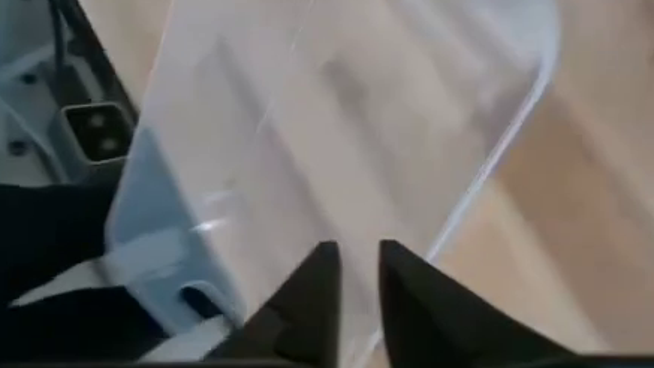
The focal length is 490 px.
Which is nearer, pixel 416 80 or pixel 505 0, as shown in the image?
pixel 505 0

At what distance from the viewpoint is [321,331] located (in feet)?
0.214

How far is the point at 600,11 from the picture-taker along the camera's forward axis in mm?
186

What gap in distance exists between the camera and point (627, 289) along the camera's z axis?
0.200m

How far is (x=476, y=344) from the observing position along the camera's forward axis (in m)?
0.062

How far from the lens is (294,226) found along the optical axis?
282 millimetres

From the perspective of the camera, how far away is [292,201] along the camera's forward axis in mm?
279

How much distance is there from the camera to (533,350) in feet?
0.201

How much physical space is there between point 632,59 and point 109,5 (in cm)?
31.2

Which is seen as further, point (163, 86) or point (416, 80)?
point (163, 86)

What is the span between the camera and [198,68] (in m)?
0.297

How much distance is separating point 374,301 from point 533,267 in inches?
3.31

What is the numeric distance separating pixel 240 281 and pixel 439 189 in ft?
0.486

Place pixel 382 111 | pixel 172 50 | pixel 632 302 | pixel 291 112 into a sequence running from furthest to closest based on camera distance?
1. pixel 172 50
2. pixel 291 112
3. pixel 382 111
4. pixel 632 302

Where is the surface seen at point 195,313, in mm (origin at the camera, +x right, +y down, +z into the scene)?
(-91, 90, 335)

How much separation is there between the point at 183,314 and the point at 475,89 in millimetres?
243

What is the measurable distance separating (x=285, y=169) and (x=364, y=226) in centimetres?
5.7

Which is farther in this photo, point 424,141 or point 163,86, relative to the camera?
point 163,86

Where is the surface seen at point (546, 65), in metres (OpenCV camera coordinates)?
(0.090, -0.049, 0.199)

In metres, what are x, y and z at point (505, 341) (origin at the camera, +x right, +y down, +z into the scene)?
(0.023, 0.020, 0.063)

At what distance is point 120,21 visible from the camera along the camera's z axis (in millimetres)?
327

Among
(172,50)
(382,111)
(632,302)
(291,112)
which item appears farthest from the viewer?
(172,50)
